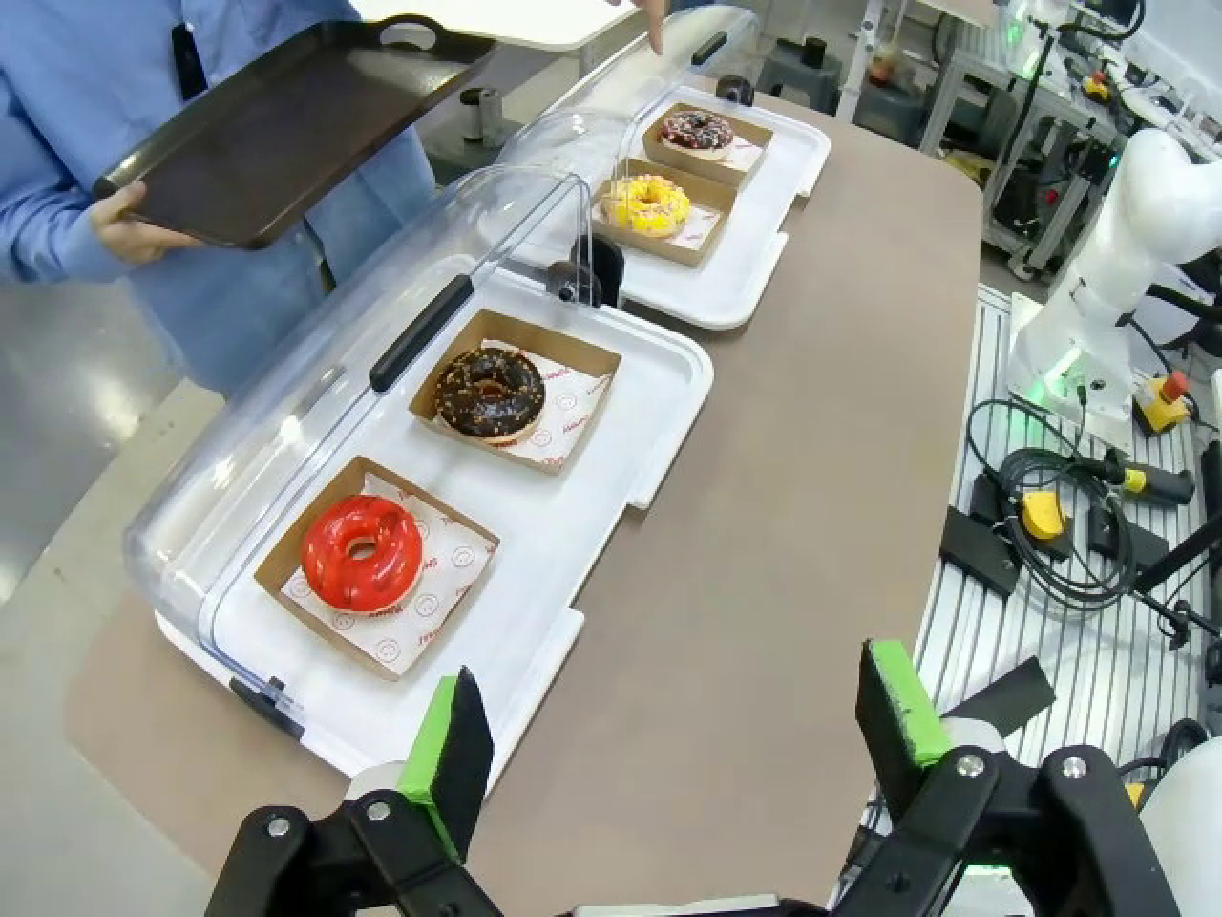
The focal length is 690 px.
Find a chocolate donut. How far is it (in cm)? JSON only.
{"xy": [489, 392], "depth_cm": 57.3}
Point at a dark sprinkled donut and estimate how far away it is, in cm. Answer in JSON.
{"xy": [694, 128], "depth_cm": 80.9}
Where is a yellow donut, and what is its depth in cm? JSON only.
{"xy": [652, 205], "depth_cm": 72.1}
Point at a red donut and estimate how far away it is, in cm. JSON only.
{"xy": [363, 553], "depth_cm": 49.2}
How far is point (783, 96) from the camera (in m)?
2.167
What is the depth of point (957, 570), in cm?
70.8
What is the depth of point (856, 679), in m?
0.493
